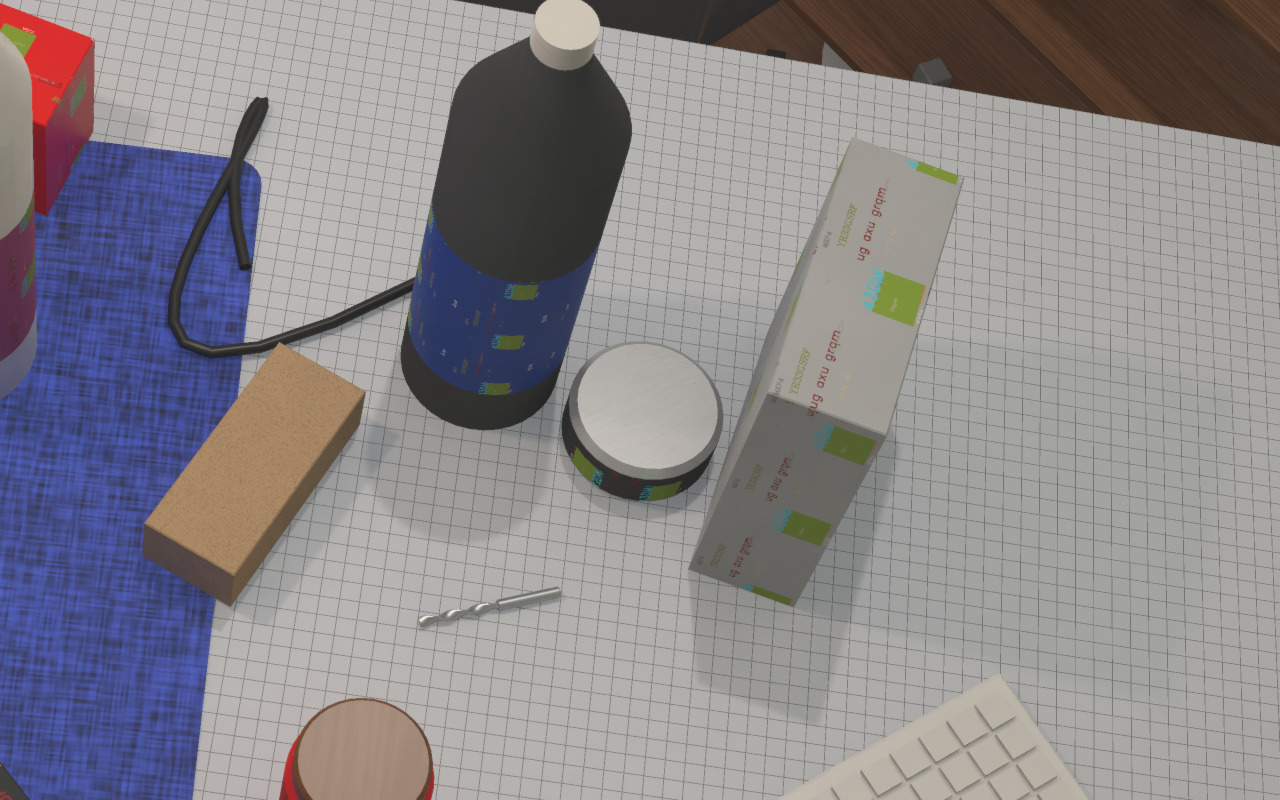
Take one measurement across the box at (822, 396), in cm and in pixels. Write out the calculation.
Real size ≈ 25.1 cm
Edges: (756, 593), (903, 156)
Apparent size = √((903 − 756)² + (593 − 156)²) = 461 px
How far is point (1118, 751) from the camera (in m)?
1.471
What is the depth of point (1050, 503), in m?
1.539
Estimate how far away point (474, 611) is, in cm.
143.8
